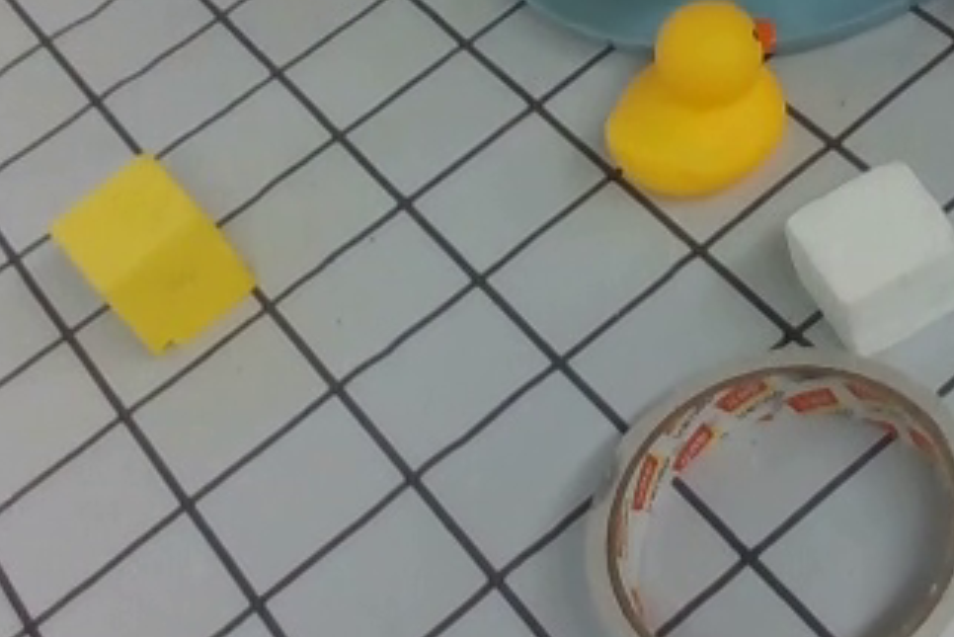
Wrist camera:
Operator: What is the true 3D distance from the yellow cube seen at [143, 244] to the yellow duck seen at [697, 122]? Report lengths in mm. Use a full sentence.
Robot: The direct distance between the yellow cube seen at [143, 244] and the yellow duck seen at [697, 122] works out to 152 millimeters.
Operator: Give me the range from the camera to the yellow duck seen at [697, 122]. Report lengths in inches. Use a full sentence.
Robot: The camera is separated from the yellow duck seen at [697, 122] by 18.8 inches.
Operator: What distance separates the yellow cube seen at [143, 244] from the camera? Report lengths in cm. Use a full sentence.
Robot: The z-distance from the camera to the yellow cube seen at [143, 244] is 48.5 centimeters.
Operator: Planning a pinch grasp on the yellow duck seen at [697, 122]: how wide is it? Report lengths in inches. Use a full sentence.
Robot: In reality, the yellow duck seen at [697, 122] is 1.6 inches wide.
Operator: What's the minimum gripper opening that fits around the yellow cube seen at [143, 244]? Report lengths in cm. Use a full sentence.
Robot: The true width of the yellow cube seen at [143, 244] is 3.3 centimeters.
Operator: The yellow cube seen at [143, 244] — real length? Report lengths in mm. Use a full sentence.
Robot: The maximum extent of the yellow cube seen at [143, 244] is roughly 47 millimeters.
